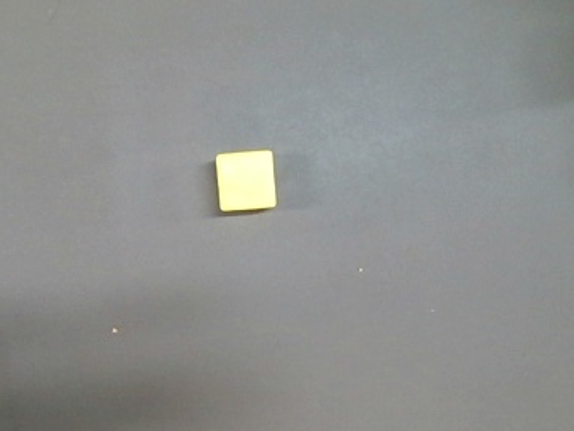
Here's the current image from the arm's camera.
**Distance of the yellow block at (247, 185) from the lens?**
approximately 21.4 inches

**How wide does the yellow block at (247, 185) measure?**
approximately 1.9 inches

